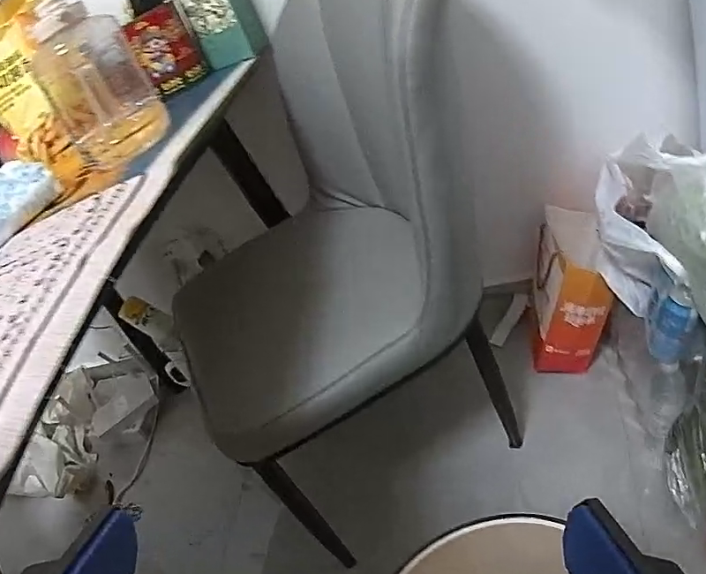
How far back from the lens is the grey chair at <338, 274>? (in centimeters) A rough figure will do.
I'd estimate 79 cm.
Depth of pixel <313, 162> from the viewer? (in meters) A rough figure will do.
Around 0.92 m.
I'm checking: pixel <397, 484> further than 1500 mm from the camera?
No
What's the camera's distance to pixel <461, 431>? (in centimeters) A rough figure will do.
102 cm.
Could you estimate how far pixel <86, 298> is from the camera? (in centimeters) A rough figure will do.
It's 36 cm away.
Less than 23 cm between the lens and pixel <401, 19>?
No
